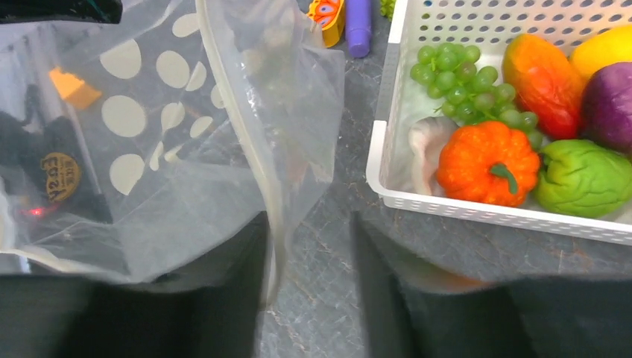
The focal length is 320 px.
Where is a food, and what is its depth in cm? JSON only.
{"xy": [540, 74], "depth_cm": 29.0}
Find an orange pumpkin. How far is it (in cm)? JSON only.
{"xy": [488, 160], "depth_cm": 26.4}
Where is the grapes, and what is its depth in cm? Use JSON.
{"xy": [462, 82], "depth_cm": 31.4}
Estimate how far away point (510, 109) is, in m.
0.297
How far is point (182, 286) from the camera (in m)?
0.064
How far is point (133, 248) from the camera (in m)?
0.377
